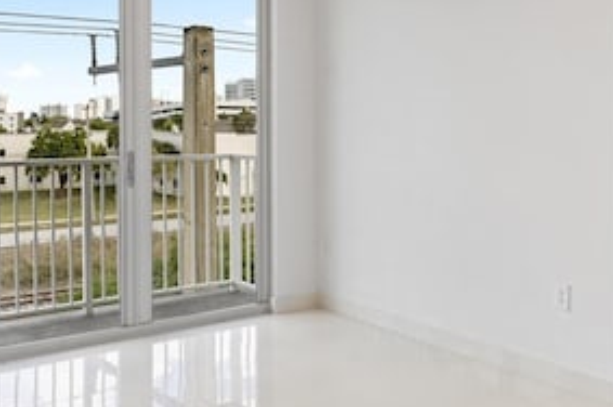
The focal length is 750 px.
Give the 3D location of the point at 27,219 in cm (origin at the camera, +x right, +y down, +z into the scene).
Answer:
(-166, 9, 454)

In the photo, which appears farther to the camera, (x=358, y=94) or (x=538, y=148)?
(x=358, y=94)

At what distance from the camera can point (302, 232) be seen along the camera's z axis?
16.4ft

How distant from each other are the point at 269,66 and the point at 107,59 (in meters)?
1.07

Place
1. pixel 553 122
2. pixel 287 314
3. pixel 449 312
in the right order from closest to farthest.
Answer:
pixel 553 122 < pixel 449 312 < pixel 287 314

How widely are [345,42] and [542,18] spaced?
4.92ft

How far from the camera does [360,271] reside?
4.77 m

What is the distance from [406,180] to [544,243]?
3.29ft

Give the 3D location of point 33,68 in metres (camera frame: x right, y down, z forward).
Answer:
(-1.50, -0.75, 4.11)

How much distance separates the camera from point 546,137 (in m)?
3.55

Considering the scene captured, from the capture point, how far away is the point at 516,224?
374 cm

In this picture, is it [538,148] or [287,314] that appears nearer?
[538,148]

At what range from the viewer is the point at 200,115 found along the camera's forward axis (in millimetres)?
4785

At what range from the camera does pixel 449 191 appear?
411 cm

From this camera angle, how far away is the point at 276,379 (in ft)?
12.1

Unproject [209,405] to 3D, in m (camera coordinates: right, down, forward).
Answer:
(-0.42, 0.87, 3.39)

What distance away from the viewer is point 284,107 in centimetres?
486

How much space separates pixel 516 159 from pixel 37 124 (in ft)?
8.55

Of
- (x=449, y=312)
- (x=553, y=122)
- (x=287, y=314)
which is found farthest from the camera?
(x=287, y=314)

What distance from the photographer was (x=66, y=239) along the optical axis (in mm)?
4739

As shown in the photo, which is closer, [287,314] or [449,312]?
[449,312]

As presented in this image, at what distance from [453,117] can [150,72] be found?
1759mm

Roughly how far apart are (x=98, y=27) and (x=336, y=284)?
2.18 metres
